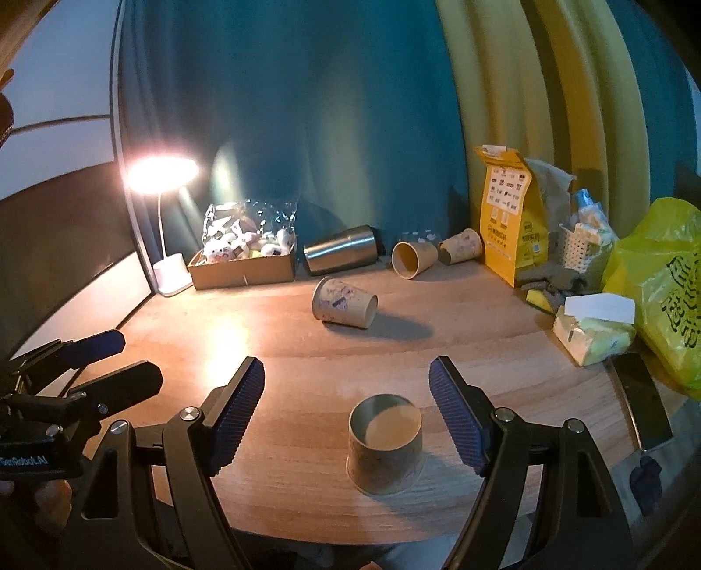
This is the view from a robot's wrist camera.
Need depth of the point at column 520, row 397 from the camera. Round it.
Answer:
About 10 inches from the camera.
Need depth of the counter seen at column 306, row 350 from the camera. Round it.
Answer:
About 15 inches from the camera.
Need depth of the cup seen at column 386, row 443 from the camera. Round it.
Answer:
About 6 inches from the camera.
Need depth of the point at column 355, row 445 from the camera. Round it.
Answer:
About 7 inches from the camera.
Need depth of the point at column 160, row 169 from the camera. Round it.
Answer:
About 18 inches from the camera.
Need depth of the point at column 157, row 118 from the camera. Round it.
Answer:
About 17 inches from the camera.
